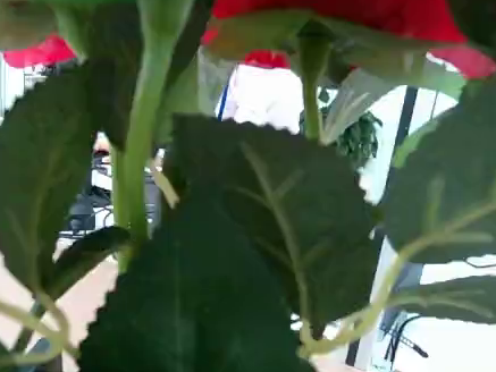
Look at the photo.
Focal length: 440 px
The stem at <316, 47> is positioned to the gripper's right.
